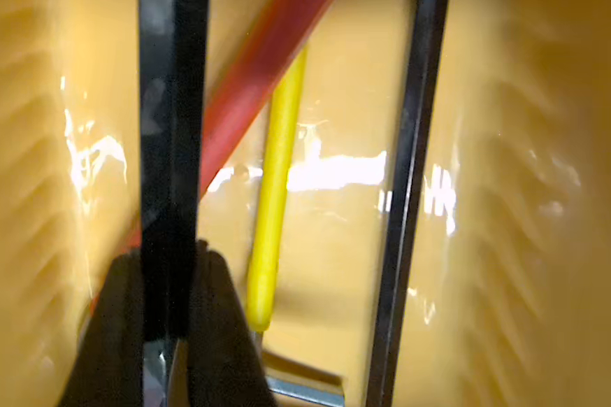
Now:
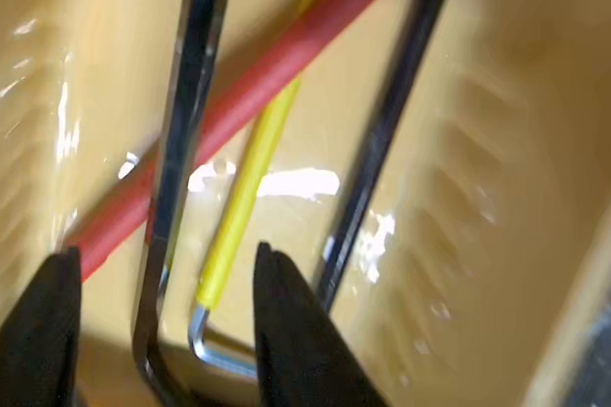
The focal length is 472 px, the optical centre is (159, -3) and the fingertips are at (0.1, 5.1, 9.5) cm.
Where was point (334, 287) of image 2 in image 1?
[400, 292]
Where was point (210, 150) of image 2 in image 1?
[220, 158]
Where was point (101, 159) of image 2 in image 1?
[120, 182]
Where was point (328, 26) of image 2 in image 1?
out of view
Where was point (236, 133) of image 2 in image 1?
[247, 130]
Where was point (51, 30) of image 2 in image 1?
[39, 59]
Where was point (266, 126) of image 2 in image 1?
[279, 117]
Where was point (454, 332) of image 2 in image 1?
[551, 337]
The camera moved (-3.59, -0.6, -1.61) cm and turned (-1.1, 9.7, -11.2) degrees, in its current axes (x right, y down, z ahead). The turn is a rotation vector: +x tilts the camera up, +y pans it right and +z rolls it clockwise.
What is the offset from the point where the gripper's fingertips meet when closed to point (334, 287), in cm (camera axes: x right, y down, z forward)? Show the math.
Match in image 1: (400, 292)
Lens distortion: small
Without the rotation = (400, 292) rotated by (1.1, -9.7, 11.2) degrees = (250, 294)
Disparity in x = 250 - 334 = -84 px
Pixels from centre = 250 - 159 = 91 px
Depth = (focal length * move right - pixels from centre * move ahead) / disparity = (472 * (-3.59) - 91 * (-1.61)) / (-84) = (-1694.48 - (-146.51)) / (-84) = -1547.97 / (-84) = 18.4 cm
Right of the camera: about 6.8 cm
Down from the camera: about 10.6 cm
From the fingertips = (right, down, depth) - fingertips = (6.8, 10.6, 18.4) - (0.1, 5.1, 9.5) = (6.7, 5.5, 8.9) cm
If I closed now, would that point be between the fingertips? no
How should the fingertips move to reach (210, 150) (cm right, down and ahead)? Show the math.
Match in image 1: (220, 158)
Lens distortion: small
Without the rotation = (220, 158) rotated by (1.1, -9.7, 11.2) degrees = (109, 149)
Disparity in x = 109 - 210 = -101 px
Pixels from centre = 109 - 159 = -50 px
Depth = (focal length * move right - pixels from centre * move ahead) / disparity = (472 * (-3.59) - (-50) * (-1.61)) / (-101) = (-1694.48 - 80.5) / (-101) = -1774.98 / (-101) = 17.6 cm
Right of the camera: about 1.9 cm
Down from the camera: about 5.3 cm
From the fingertips = (right, down, depth) - fingertips = (1.9, 5.3, 17.6) - (0.1, 5.1, 9.5) = (1.8, 0.2, 8.1) cm
If I closed now, would that point be between the fingertips? no
